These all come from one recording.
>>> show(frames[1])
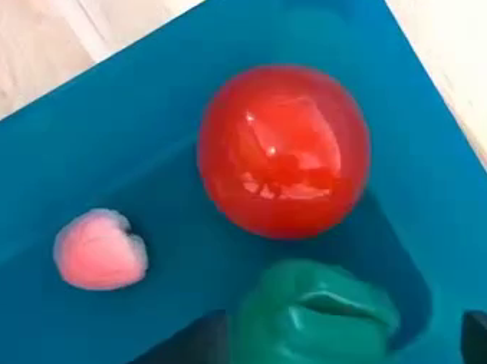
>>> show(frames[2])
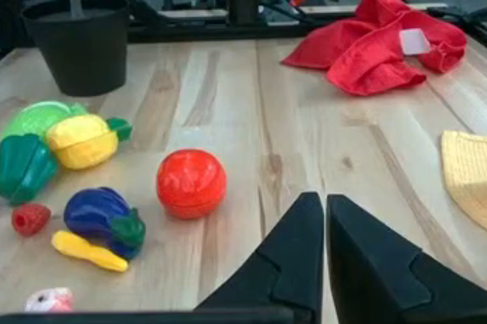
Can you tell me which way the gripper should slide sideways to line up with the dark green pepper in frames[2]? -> left
